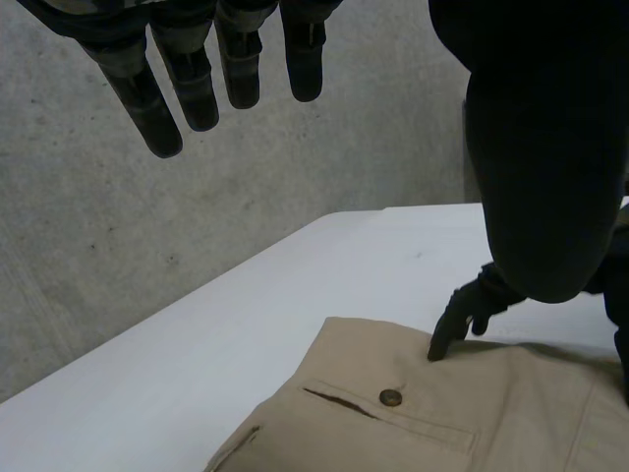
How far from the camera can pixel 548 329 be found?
1.179ft

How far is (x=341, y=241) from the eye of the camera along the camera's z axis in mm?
767

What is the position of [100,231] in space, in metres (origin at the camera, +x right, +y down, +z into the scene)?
(-0.351, -0.013, 0.628)

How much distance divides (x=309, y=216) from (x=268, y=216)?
130mm

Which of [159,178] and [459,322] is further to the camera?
[159,178]

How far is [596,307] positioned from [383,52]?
1046 millimetres

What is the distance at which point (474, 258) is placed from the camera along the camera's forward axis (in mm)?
536

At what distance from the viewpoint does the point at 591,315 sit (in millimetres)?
363

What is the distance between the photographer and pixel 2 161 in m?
0.54

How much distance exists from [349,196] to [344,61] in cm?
37.0

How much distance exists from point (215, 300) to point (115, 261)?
0.18m

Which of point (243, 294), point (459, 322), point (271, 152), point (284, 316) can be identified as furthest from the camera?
point (271, 152)

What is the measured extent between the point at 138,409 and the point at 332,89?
2.883 feet

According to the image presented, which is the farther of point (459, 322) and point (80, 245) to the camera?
point (80, 245)

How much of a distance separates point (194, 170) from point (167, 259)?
0.18 metres

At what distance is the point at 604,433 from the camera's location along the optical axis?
0.24 meters

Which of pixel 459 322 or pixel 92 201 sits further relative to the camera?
pixel 92 201

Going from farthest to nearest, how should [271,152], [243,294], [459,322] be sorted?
[271,152]
[243,294]
[459,322]

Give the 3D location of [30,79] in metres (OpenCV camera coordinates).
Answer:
(-0.414, -0.233, 0.557)

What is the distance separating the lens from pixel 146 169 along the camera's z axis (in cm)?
68.1

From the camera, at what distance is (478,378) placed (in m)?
0.31

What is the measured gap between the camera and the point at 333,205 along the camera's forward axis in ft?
3.43

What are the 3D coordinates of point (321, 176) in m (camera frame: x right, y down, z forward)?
(0.017, -0.163, 1.006)
